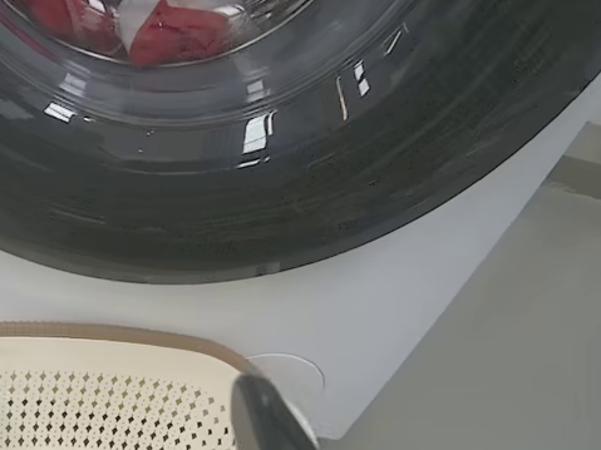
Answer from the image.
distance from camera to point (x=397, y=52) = 0.39 m
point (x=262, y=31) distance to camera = 0.44 m
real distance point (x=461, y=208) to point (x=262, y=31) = 0.18 m
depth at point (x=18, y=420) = 0.48 m
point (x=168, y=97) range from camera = 0.40 m
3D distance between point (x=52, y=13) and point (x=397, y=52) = 0.22 m
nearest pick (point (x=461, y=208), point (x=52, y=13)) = point (x=52, y=13)
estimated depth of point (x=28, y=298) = 0.45 m
